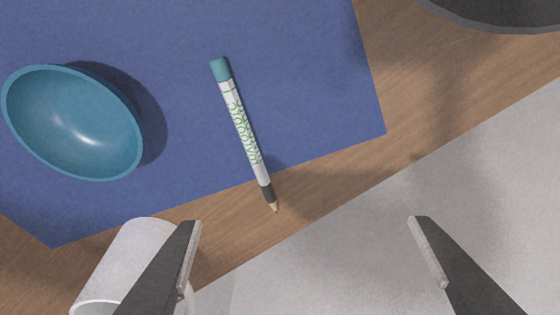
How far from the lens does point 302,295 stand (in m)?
0.638

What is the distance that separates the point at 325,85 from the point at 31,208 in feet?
0.967

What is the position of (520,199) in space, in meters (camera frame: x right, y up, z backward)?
(0.382, -0.067, -0.446)

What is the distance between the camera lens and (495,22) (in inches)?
4.83

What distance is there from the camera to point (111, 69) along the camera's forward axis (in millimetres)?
189

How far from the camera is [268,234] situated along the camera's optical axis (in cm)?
28.2

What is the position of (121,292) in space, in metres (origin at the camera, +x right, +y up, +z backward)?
(-0.119, -0.101, -0.210)

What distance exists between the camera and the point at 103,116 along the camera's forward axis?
0.205 m

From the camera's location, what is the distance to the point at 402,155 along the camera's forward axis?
224 mm

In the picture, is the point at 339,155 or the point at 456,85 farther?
the point at 339,155

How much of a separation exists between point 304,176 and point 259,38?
11.5cm

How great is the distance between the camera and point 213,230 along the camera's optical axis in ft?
0.919

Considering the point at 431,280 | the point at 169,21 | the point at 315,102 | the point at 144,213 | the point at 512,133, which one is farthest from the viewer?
the point at 512,133

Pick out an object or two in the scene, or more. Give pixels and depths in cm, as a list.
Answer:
- bowl (73,121): 20.8 cm
- mug (126,267): 22.6 cm
- pencil (243,128): 20.1 cm

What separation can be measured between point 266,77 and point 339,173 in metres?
0.101

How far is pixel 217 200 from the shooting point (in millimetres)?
257

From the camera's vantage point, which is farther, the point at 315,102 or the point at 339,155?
the point at 339,155

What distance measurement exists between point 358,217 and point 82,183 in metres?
0.565
